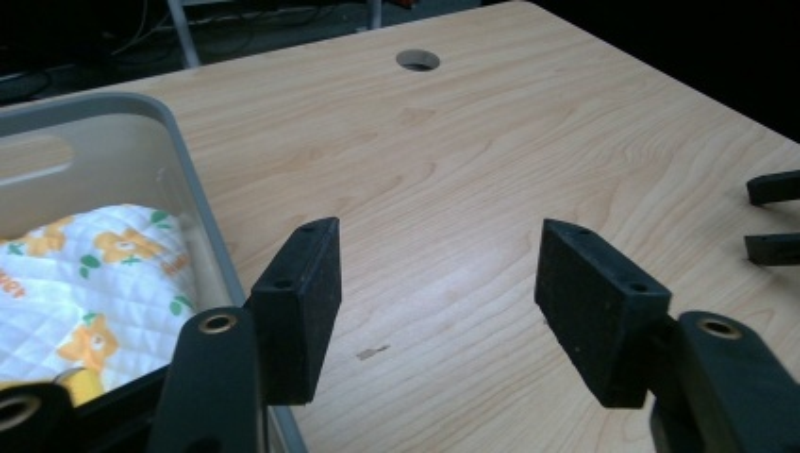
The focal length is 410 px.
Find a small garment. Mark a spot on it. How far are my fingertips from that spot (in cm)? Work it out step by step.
Where the fingertips would meet: pixel (435, 254), depth ≈ 11.4 cm
Small garment: pixel (99, 278), depth ≈ 20.0 cm
Ahead = object depth − fingertip depth = 20.0 − 11.4 = 8.6 cm
Right of the fingertips ≈ -15.8 cm
Down from the fingertips ≈ 1.8 cm
Distance = √(ahead² + right² + down²) = √(8.6² + (-15.8)² + 1.8²) = 18.1 cm
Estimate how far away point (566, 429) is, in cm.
21.4
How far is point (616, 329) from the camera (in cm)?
7.2
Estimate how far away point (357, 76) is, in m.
0.422
